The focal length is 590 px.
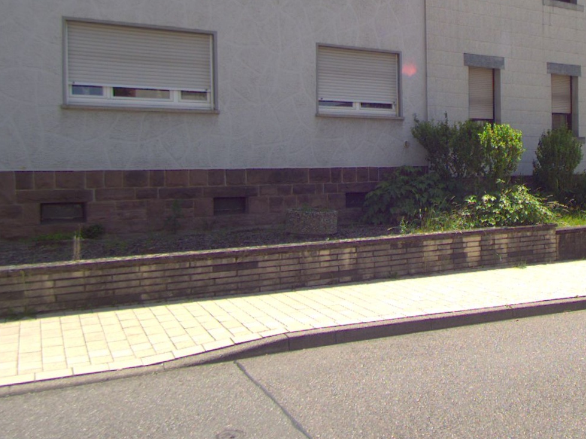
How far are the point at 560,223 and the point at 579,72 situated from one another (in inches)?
234

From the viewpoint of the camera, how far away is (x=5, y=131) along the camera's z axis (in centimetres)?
900

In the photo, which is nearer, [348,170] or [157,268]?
[157,268]

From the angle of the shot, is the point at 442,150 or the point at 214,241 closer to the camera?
the point at 214,241

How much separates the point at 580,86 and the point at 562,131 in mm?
2663

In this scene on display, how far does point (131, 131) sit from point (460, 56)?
6.66 m

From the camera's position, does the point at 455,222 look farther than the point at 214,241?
Yes

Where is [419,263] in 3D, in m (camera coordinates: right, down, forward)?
(1.72, 0.58, 7.93)

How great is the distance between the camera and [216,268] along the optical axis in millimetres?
6851

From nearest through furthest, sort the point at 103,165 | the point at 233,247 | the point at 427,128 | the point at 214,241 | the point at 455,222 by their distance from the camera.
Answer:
the point at 233,247
the point at 214,241
the point at 455,222
the point at 103,165
the point at 427,128

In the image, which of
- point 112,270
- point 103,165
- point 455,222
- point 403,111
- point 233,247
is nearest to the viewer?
point 112,270

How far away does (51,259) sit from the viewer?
23.0ft

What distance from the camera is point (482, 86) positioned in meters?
12.4

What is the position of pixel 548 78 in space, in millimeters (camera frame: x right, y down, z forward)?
(6053, -3206, 13080)

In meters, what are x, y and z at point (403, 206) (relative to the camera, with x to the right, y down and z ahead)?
(1.88, -0.20, 9.88)

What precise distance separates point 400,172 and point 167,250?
463 centimetres

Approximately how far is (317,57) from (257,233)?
3833 millimetres

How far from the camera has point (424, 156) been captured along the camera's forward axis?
38.1ft

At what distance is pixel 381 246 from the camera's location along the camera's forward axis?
770cm

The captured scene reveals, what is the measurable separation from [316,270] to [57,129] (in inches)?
179

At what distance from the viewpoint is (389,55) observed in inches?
448

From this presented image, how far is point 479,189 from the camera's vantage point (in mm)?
10342

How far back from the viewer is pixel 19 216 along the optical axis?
360 inches
